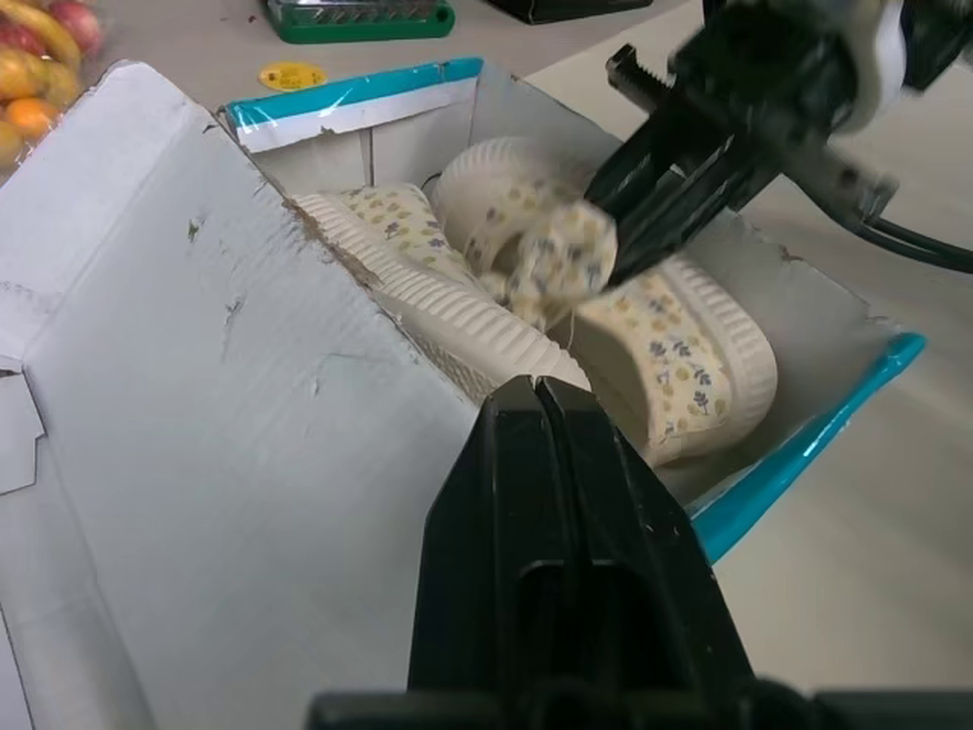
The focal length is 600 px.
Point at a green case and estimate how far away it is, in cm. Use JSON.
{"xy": [298, 23], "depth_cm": 46.5}
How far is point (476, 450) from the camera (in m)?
0.074
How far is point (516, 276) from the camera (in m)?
0.200
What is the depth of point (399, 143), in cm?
27.5
